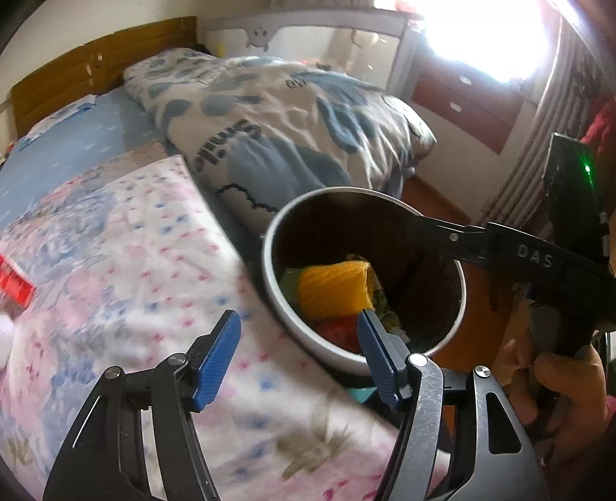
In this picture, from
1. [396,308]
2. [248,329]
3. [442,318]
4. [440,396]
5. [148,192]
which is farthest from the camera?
[396,308]

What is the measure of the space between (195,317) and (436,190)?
1.62 metres

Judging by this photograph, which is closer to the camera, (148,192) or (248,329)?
(248,329)

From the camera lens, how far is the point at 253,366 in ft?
0.49

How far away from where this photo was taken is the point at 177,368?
0.07 m

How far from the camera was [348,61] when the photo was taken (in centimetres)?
67.3

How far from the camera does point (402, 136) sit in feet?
1.41

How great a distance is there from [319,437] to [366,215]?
24.7 cm

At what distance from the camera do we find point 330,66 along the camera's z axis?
2.416 feet

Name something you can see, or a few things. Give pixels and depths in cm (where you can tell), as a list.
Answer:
- folded blue-and-white quilt (277, 115): 39.5 cm
- orange ribbed wrapper (333, 289): 23.6 cm
- red box (14, 285)
- round white-rimmed trash bin (270, 277): 18.0 cm

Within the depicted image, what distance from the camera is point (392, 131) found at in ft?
1.37

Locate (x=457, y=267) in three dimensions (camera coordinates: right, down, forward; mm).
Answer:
(170, 14, 209)

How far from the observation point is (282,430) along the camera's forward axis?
12.1cm

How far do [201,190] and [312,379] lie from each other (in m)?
0.34

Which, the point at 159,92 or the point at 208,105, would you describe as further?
the point at 159,92

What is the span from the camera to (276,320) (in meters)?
0.18

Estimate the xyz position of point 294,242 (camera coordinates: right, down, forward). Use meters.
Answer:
(-0.002, -0.012, 0.269)

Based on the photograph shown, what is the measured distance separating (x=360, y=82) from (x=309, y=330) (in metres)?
0.66
